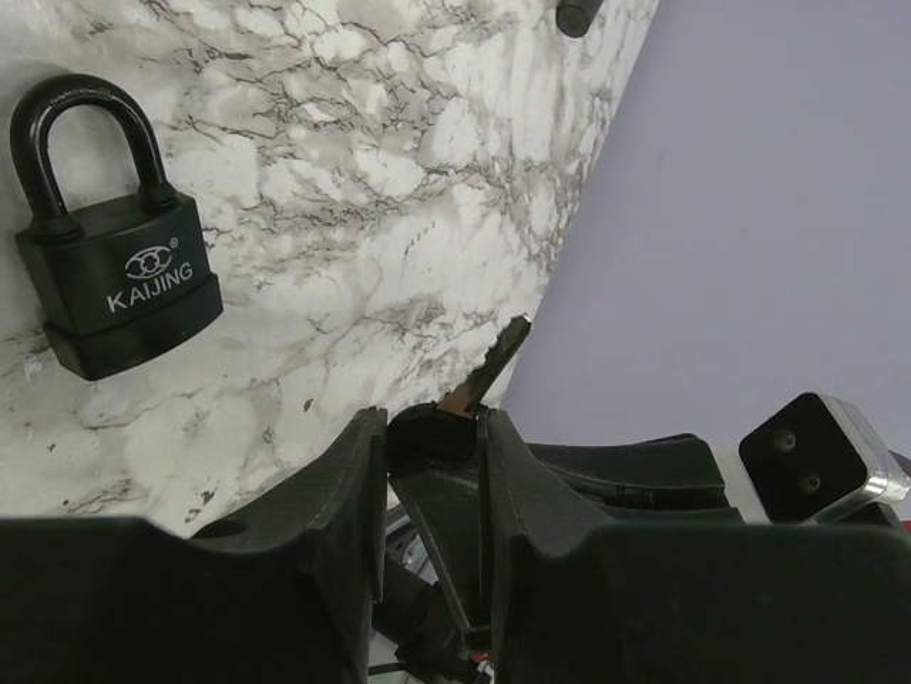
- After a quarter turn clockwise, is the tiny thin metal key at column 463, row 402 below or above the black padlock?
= below
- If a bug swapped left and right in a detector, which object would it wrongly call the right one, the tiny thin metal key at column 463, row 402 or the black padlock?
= the black padlock
